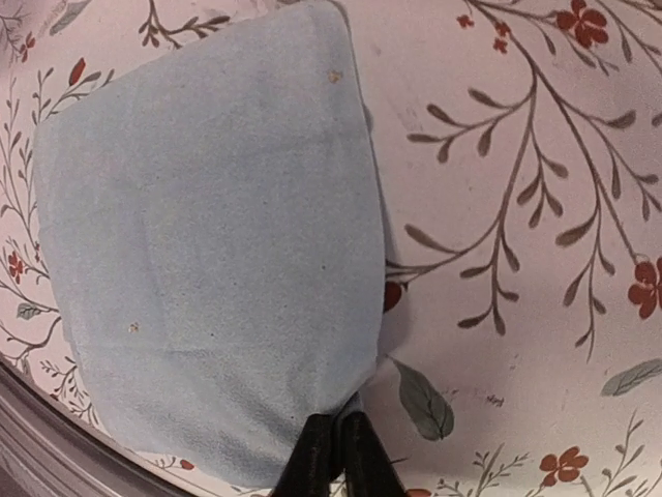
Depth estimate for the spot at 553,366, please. Roughly 79 mm.
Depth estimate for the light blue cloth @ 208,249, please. Roughly 93 mm.
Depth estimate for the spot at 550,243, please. Roughly 75 mm.
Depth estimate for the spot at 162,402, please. Roughly 108 mm.
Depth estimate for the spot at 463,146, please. Roughly 76 mm.
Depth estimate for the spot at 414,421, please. Roughly 90 mm.
